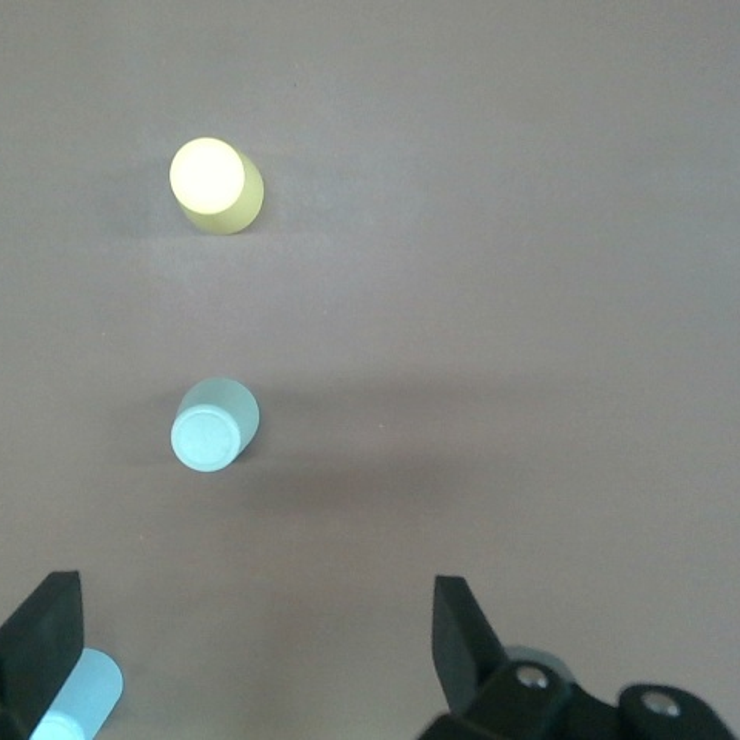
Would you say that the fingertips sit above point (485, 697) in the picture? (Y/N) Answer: Y
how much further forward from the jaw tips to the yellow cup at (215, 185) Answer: 0.305 m
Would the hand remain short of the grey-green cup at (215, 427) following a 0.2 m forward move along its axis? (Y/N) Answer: Y
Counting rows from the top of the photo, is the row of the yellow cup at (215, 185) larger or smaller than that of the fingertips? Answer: smaller
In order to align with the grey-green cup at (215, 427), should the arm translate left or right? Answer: left
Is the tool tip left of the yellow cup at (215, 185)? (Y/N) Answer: N
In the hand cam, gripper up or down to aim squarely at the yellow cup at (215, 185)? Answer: up
